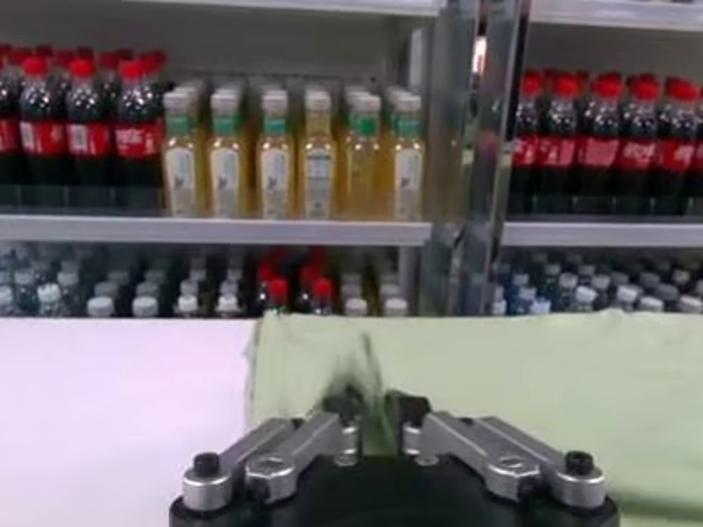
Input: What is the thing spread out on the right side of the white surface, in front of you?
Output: A pale green cloth
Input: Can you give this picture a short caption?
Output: Gripper at a green cloth before drink shelves
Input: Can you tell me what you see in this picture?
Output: My gripper is at a pale green cloth lying on a white surface, with shelves of bottled drinks behind it.
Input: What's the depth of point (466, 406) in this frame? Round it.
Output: 31 cm
